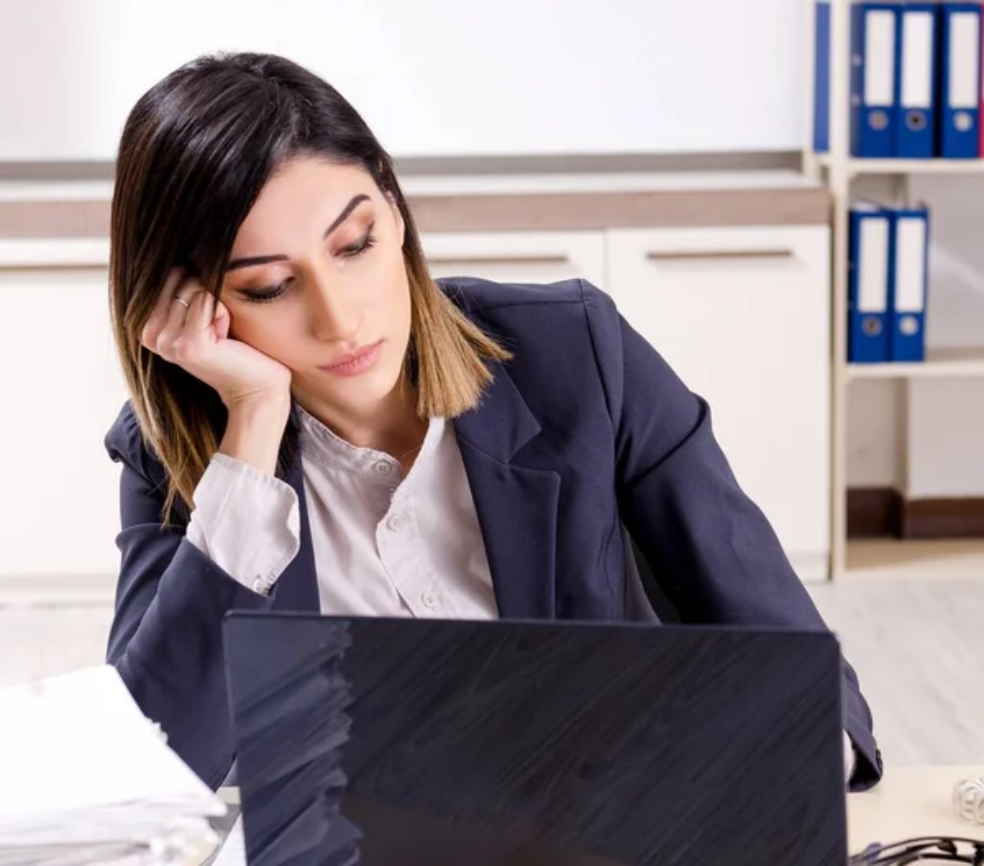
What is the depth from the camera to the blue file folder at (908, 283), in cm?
365.4
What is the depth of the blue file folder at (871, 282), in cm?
365.8
